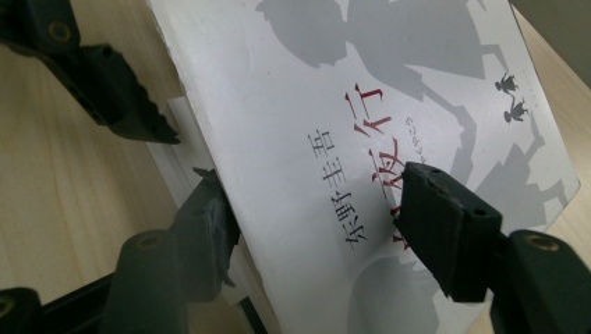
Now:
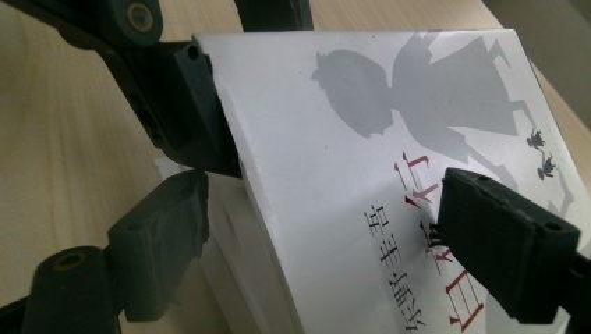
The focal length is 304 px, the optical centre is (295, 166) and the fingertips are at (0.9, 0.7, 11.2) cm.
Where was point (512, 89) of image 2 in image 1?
[485, 33]
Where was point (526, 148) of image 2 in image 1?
[493, 91]
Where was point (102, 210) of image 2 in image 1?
[101, 186]
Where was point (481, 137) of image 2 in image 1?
[441, 77]
